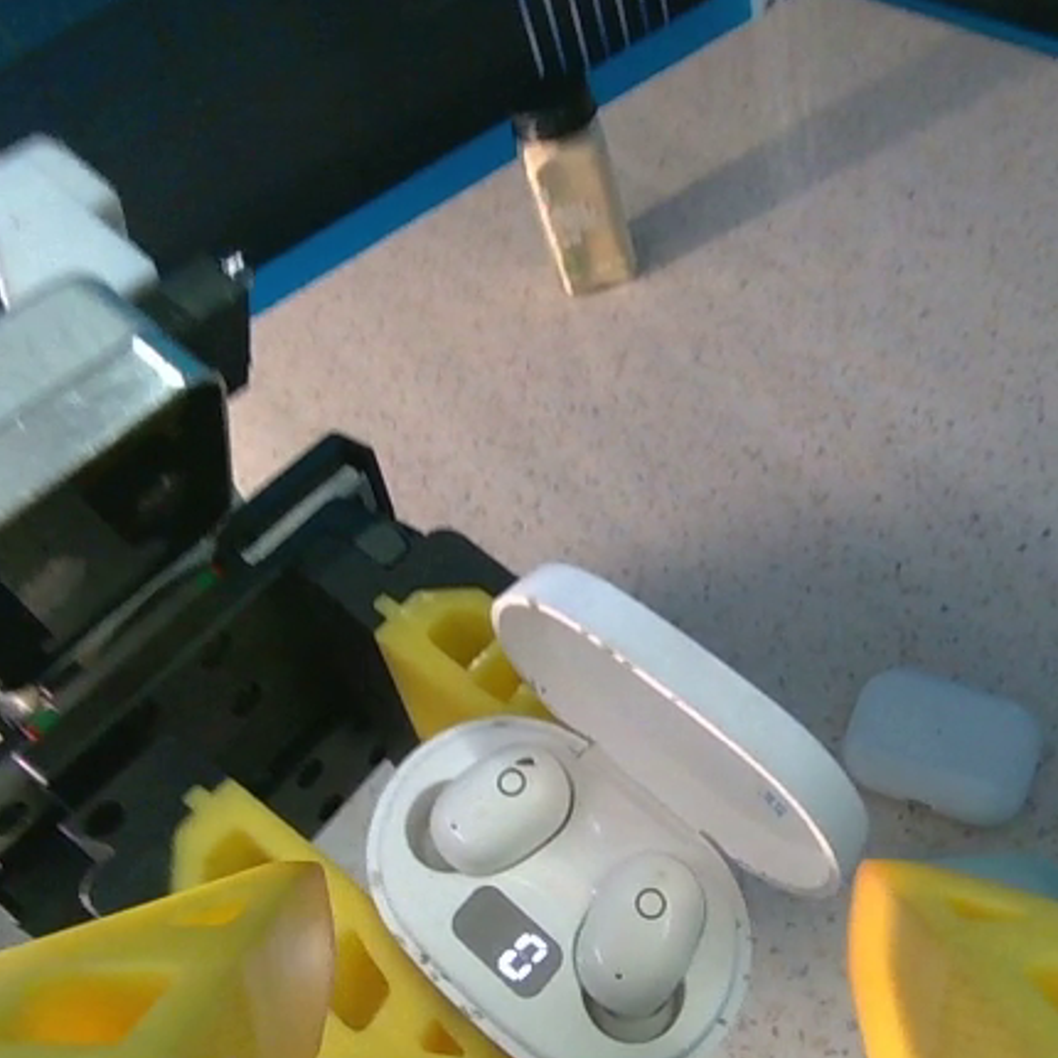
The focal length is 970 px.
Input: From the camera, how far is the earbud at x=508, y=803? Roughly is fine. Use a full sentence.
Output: From the lens, the earbud at x=508, y=803 is about 5 in away.
